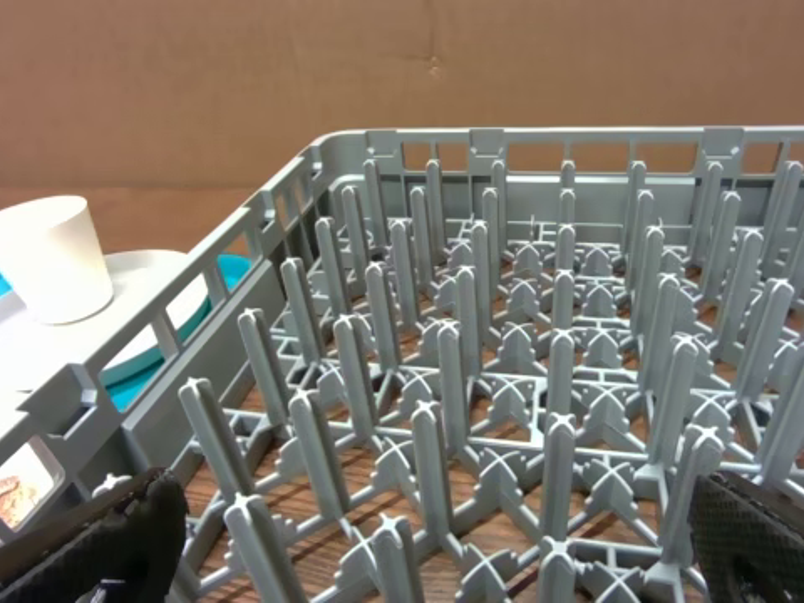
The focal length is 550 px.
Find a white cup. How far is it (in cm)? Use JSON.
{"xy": [34, 237], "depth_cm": 38.8}
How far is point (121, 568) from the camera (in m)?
0.078
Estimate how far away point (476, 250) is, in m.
0.346
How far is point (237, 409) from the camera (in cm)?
34.5
